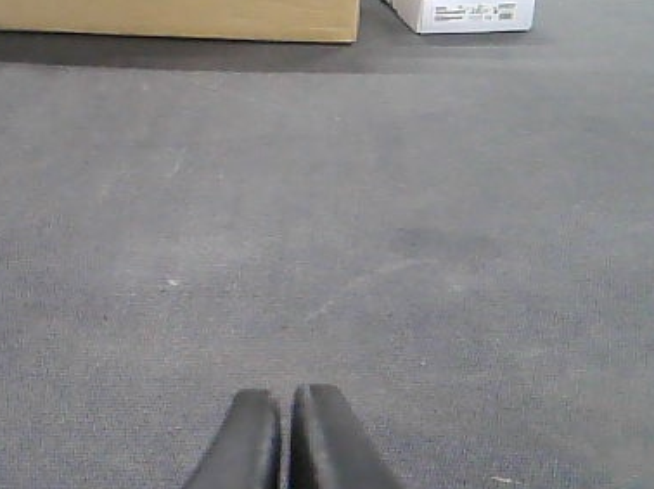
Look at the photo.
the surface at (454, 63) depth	916 millimeters
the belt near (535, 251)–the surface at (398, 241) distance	82 millimeters
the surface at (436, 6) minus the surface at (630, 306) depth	540 millimeters
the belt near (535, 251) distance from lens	527 millimeters
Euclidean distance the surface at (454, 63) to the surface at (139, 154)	400 millimeters
